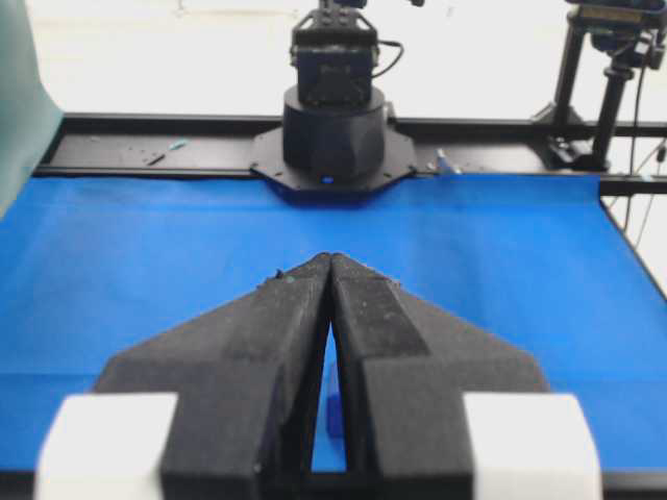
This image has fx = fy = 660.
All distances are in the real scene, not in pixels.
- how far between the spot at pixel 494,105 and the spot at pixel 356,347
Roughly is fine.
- My estimate is 127 cm.
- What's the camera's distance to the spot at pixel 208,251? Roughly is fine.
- It's 69 cm away.
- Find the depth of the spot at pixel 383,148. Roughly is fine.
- Somewhere near 80 cm.
